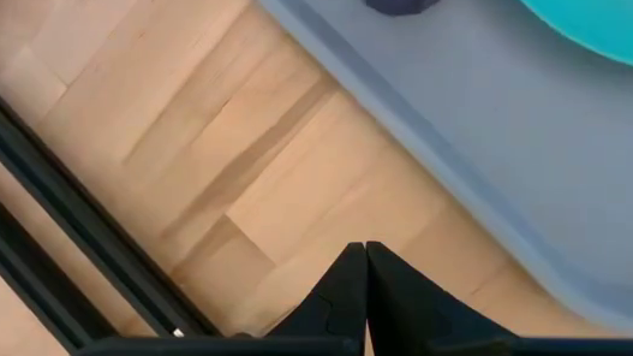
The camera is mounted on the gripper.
Q1. In this picture, how far from the camera is the bench at (174, 129)? A rough figure will do.
A1. Approx. 26 centimetres

Q2. If I'm looking through this camera, how far away is point (531, 276)? A rough figure will do.
A2. Approx. 23 centimetres

Q3. Any idea how far point (362, 99) is from the bench at (174, 129)? A rough figure will do.
A3. Approx. 13 centimetres

Q4. Kindly provide the distance between point (477, 207) and point (531, 276). A rough figure will do.
A4. Approx. 5 centimetres

